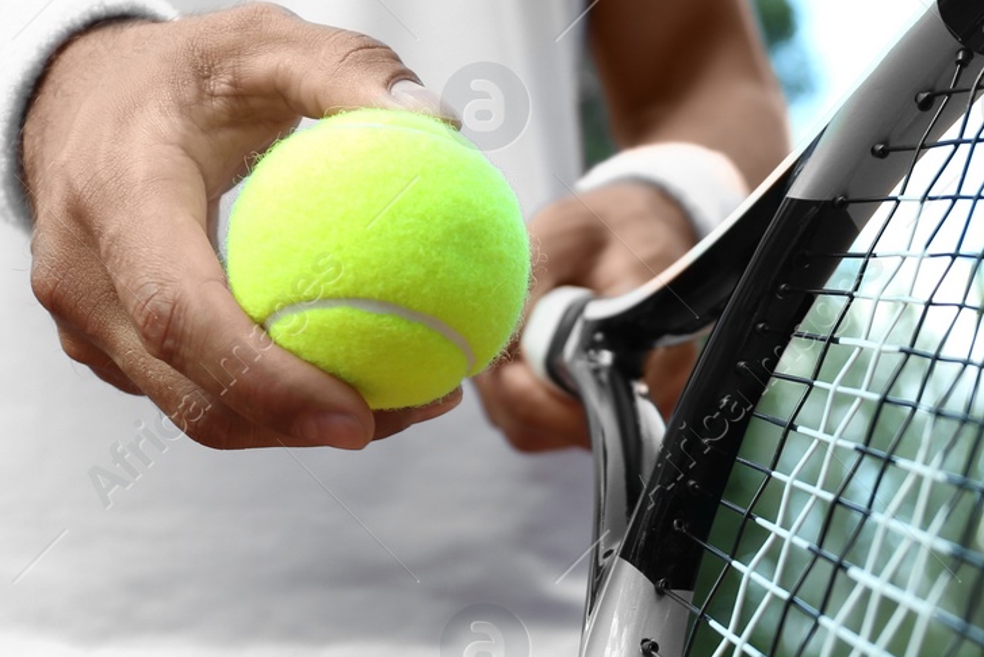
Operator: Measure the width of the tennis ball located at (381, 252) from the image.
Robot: Roughly 0.065 m.
